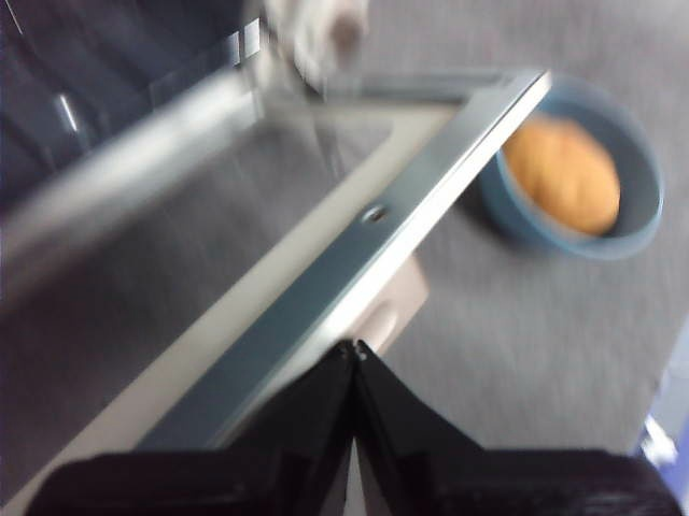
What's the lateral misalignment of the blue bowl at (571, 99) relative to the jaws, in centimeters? 15.4 cm right, approximately.
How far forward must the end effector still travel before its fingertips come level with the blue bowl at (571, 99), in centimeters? 26.1 cm.
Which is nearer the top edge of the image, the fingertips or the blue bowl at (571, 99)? The blue bowl at (571, 99) is nearer the top of the image than the fingertips.
